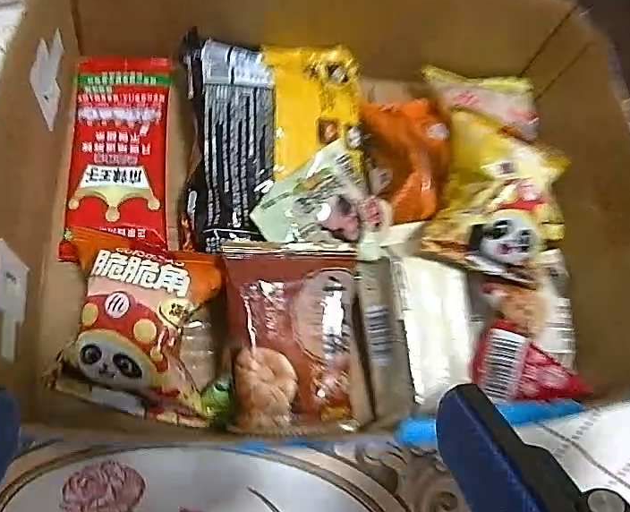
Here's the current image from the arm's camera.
The spot at (285, 48) or the spot at (624, 53): which one is nearer the camera? Tell me briefly.
The spot at (285, 48) is nearer the lens.

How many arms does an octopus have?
Eight arms

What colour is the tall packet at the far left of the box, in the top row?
The packet is mainly red.

depth check: the small red packet at pixel (525, 367) vs the spot at (154, 101), which is farther
Tell me briefly.
The spot at (154, 101), I'd say.

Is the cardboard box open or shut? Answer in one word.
Open

Which one is less deep in the scene, the spot at (409, 510) or the spot at (624, 37)? Tell me briefly.
The closer one is the spot at (409, 510).

Is it the brown biscuit packet at pixel (293, 332) or the cardboard box at pixel (5, 198) that's farther from the camera? Tell me briefly.
I'd go with the brown biscuit packet.

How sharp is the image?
The image is somewhat soft and grainy, so small print is hard to read.

